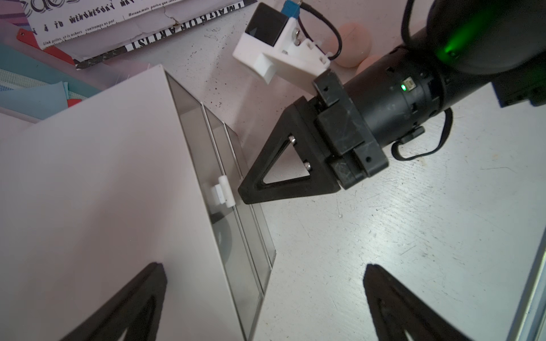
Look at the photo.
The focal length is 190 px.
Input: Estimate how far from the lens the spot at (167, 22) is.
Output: 243 mm
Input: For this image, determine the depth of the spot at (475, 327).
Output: 206 mm
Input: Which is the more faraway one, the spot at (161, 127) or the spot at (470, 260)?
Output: the spot at (470, 260)
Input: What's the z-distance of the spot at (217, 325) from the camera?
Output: 96 mm
